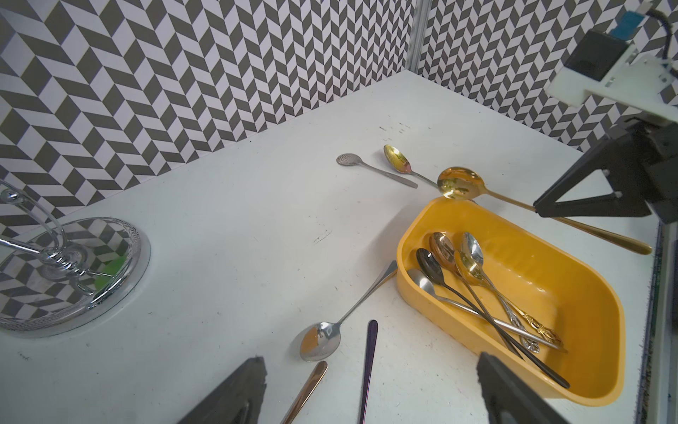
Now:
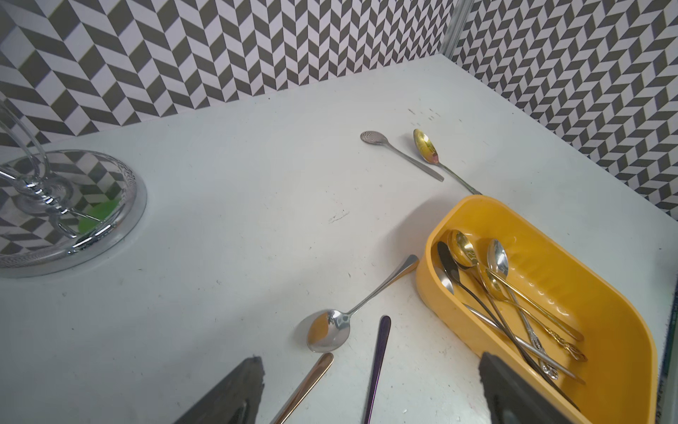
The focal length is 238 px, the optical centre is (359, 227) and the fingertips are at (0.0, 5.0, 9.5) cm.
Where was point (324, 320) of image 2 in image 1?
[314, 332]
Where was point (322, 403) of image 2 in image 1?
[321, 407]
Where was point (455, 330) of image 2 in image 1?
[438, 323]
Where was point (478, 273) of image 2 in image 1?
[455, 266]
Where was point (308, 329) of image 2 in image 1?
[301, 343]
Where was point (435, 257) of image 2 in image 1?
[413, 259]
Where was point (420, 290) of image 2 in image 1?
[401, 292]
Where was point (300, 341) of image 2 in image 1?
[295, 355]
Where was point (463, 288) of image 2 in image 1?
[442, 284]
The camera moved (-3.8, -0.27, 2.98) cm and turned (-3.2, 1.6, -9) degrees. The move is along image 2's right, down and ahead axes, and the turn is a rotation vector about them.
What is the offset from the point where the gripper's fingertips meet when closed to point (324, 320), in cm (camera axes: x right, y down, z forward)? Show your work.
Match in image 1: (314, 332)
Lens distortion: small
With the camera's turn undone = (314, 332) rotated by (3.2, -1.6, 9) degrees = (294, 309)
Disparity in x = 294 − 324 = -30 px
Pixels from centre = 294 − 359 = -65 px
Depth = (focal length × move right − pixels from centre × move ahead) ÷ disparity = (238 × (-3.8) − (-65) × 2.98) ÷ (-30) = (-904.4 − (-193.7)) ÷ (-30) = -710.7 ÷ (-30) = 23.7 cm
Right of the camera ≈ -3.6 cm
Down from the camera ≈ 8.7 cm
From the fingertips = (right, down, depth) − fingertips = (-3.6, 8.7, 23.7) − (0.0, 5.0, 9.5) = (-3.6, 3.7, 14.2) cm
Between the fingers? no
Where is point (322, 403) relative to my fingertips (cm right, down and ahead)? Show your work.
Match in image 1: (321, 407)
Lens distortion: small
With the camera's turn undone = (321, 407) rotated by (3.2, -1.6, 9) degrees = (290, 380)
Disparity in x = 290 − 322 = -32 px
Pixels from centre = 290 − 359 = -69 px
Depth = (focal length × move right − pixels from centre × move ahead) ÷ disparity = (238 × (-3.8) − (-69) × 2.98) ÷ (-32) = (-904.4 − (-205.62)) ÷ (-32) = -698.78 ÷ (-32) = 21.8 cm
Right of the camera ≈ -3.5 cm
Down from the camera ≈ 15.1 cm
From the fingertips = (right, down, depth) − fingertips = (-3.5, 15.1, 21.8) − (0.0, 5.0, 9.5) = (-3.5, 10.1, 12.3) cm
Between the fingers? no
